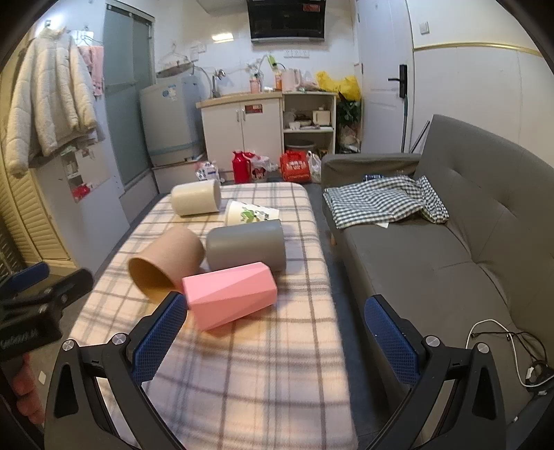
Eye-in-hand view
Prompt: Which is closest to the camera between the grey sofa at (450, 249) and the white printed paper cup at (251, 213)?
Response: The white printed paper cup

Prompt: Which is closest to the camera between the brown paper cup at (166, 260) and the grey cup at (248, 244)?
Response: The brown paper cup

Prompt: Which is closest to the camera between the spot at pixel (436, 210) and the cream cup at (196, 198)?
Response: The cream cup at (196, 198)

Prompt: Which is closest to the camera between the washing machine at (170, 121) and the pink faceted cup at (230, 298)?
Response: The pink faceted cup

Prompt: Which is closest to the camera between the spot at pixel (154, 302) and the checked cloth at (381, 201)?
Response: The spot at pixel (154, 302)

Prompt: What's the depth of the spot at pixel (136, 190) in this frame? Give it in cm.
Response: 152.9 cm

